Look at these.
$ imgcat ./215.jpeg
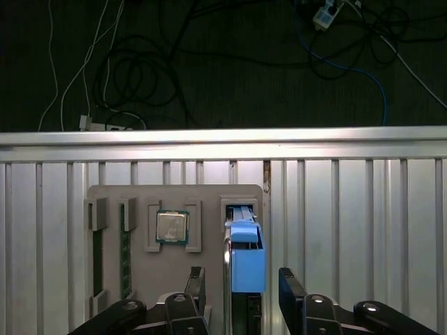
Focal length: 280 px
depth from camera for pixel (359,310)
10.4 centimeters
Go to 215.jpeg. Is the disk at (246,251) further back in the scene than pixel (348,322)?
Yes
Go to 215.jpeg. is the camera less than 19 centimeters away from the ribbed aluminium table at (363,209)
No
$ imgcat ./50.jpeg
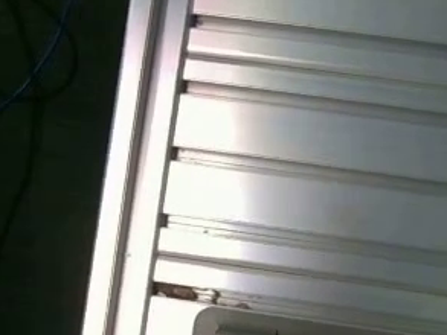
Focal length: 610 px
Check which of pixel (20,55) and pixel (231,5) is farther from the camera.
Pixel (20,55)
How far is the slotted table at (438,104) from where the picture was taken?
35.2 centimeters
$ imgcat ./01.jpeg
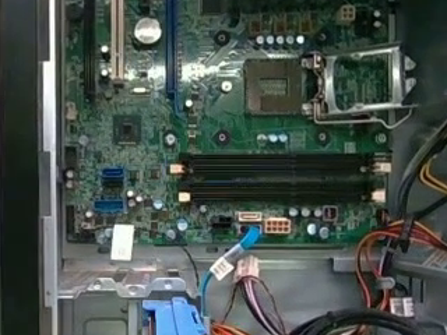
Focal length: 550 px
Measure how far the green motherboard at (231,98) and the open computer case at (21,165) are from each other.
20.6 centimeters
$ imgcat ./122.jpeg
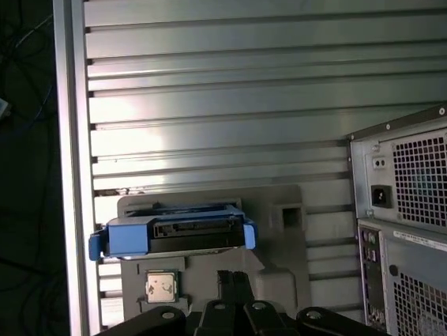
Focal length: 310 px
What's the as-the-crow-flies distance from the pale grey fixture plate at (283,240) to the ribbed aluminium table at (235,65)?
21.9 centimeters
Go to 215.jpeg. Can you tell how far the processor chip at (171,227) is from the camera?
31.0 centimeters
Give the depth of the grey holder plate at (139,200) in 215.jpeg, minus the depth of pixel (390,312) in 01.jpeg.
-7.8 centimeters
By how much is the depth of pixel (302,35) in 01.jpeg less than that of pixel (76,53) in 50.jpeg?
82.0 centimeters
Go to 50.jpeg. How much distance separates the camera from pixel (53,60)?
125.8 centimeters
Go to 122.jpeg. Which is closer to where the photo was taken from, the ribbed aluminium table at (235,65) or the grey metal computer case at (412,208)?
The grey metal computer case
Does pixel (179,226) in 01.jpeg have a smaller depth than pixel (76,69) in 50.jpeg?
Yes
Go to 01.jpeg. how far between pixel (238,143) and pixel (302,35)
9.3 centimeters
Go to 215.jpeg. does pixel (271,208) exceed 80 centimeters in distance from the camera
No
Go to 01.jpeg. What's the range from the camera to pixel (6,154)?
25.4 centimeters
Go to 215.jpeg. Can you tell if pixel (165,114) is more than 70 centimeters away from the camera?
Yes
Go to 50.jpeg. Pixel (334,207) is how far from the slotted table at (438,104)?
8.5 centimeters
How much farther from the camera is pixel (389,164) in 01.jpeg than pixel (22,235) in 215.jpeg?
8.0 centimeters
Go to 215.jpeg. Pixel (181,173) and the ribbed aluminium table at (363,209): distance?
22.0 centimeters
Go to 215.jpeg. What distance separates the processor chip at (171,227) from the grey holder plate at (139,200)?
5.1 centimeters
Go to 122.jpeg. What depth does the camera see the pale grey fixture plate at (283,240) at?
37.4 centimeters
